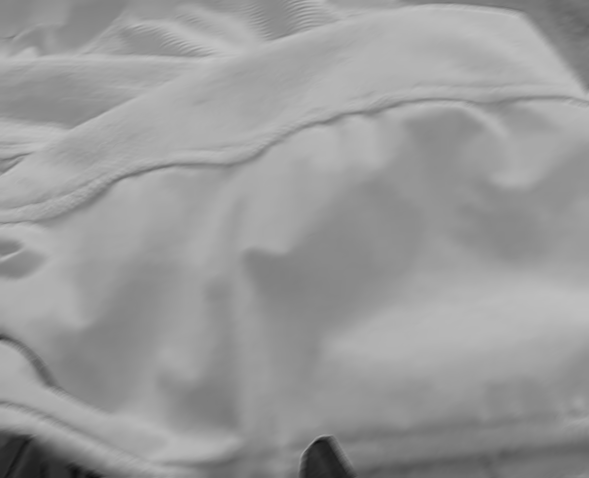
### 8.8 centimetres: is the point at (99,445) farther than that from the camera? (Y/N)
Y

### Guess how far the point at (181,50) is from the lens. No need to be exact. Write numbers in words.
Twenty-four centimetres

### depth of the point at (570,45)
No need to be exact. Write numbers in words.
Twenty-six centimetres

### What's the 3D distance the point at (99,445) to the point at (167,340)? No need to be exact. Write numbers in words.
Four centimetres

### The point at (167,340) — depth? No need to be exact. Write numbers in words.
Fifteen centimetres

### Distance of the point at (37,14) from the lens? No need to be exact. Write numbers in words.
Twenty-seven centimetres

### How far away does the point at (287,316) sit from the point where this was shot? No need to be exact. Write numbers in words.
Fifteen centimetres

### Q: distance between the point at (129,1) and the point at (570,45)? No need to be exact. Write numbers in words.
Twenty-five centimetres

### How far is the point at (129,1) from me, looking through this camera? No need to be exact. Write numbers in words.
Twenty-six centimetres

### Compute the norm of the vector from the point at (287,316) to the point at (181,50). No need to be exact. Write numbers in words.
Sixteen centimetres

